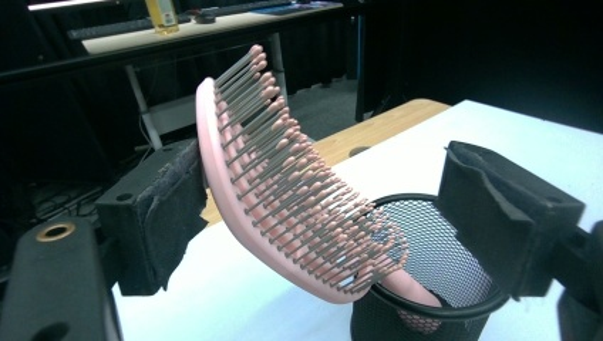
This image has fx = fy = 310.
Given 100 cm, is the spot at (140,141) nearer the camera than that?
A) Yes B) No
B
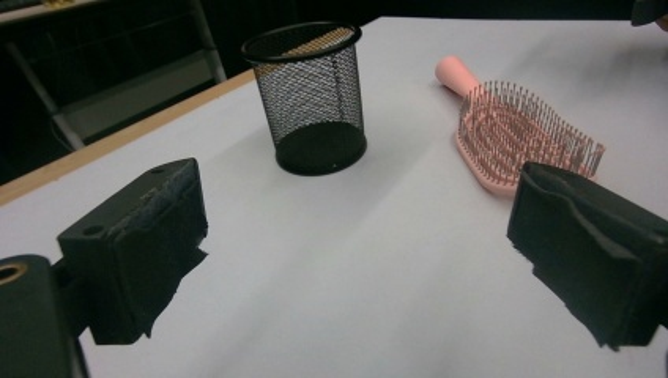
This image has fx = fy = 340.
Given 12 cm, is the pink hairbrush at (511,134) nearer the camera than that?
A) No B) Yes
A
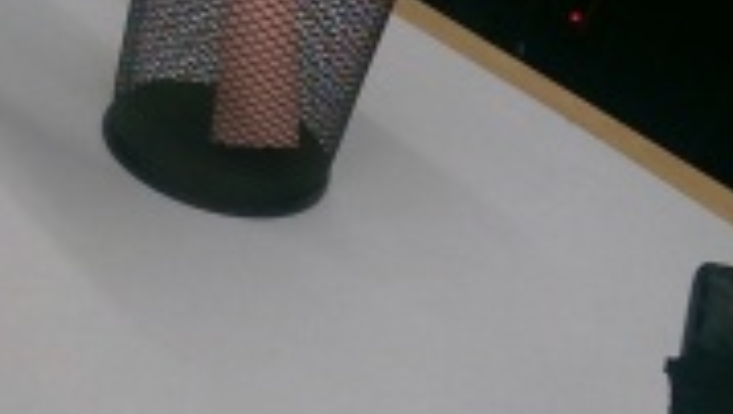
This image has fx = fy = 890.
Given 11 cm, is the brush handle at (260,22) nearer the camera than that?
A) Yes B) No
B
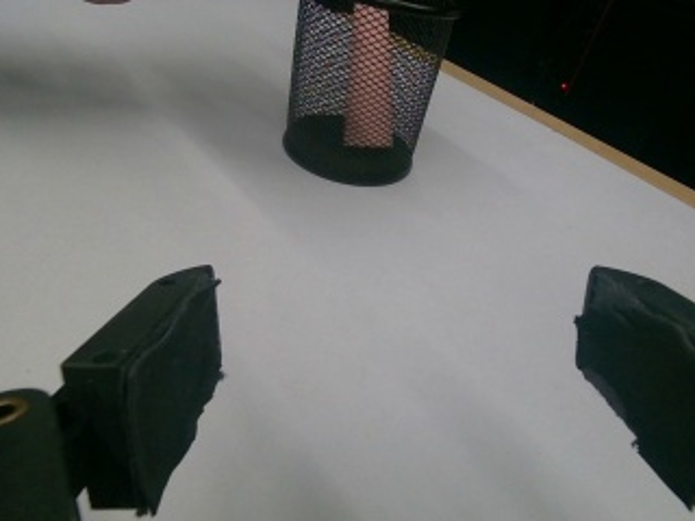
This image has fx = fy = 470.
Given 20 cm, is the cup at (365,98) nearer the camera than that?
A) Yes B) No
B
